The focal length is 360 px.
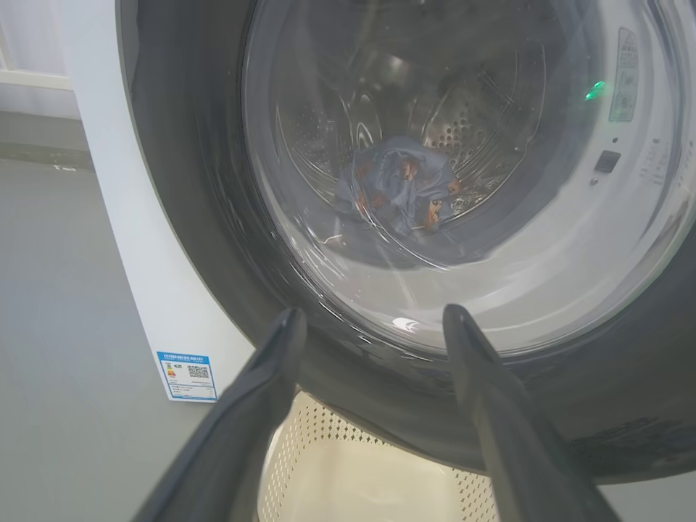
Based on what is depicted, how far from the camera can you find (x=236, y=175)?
32.2 cm

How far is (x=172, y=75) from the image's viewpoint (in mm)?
267

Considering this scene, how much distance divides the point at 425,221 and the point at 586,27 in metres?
0.250

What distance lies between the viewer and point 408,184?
0.426 metres

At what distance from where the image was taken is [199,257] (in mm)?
352

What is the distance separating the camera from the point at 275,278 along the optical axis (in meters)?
0.360

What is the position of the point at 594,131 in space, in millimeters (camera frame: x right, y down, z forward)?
(244, -128, 320)

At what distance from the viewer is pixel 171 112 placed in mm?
279

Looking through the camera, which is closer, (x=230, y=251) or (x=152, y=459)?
(x=230, y=251)

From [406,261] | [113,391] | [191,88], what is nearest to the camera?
[191,88]

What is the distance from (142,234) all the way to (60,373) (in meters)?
0.391

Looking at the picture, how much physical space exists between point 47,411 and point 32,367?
0.326 feet

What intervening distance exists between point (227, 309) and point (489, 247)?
11.68 inches

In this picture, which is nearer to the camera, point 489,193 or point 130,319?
point 489,193

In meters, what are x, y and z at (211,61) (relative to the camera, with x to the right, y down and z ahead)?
(-0.102, -0.150, 0.269)

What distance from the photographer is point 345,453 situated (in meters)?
0.536

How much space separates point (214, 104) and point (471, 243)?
29.6cm

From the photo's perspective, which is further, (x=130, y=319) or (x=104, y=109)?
(x=130, y=319)

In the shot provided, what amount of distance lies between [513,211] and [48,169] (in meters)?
1.110

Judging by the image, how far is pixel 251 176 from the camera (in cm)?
32.7

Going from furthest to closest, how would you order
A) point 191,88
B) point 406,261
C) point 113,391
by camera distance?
point 113,391
point 406,261
point 191,88

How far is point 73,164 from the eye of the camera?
0.918m

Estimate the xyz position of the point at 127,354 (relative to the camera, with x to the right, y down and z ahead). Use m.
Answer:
(-0.370, 0.159, 0.630)
